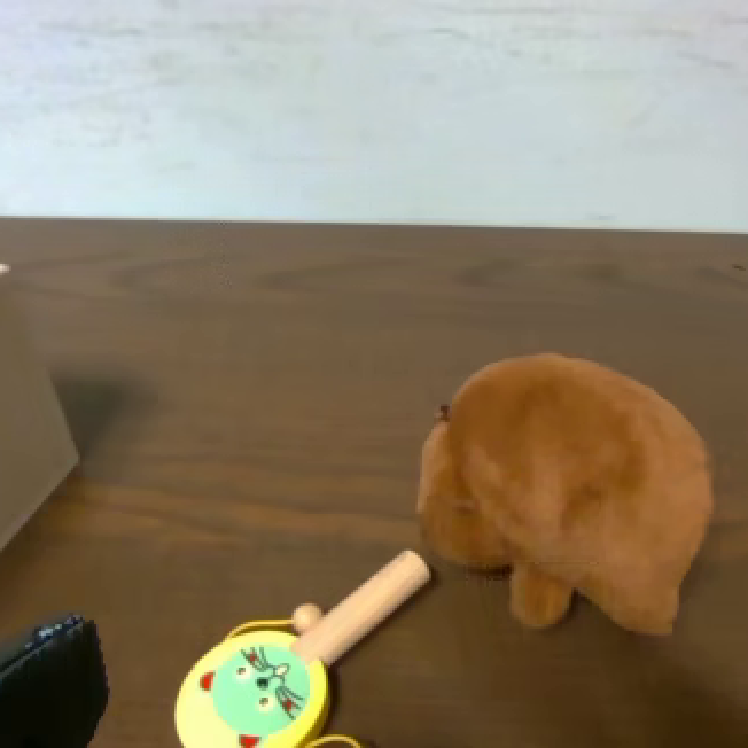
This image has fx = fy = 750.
1. From the gripper, is the plush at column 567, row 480 toward the right or left edge of the image?
[A] left
[B] right
[B]
2. If the gripper moves 30 cm straight forward, do its fingertips undershoot the position level with the plush?
[A] No
[B] Yes
[A]
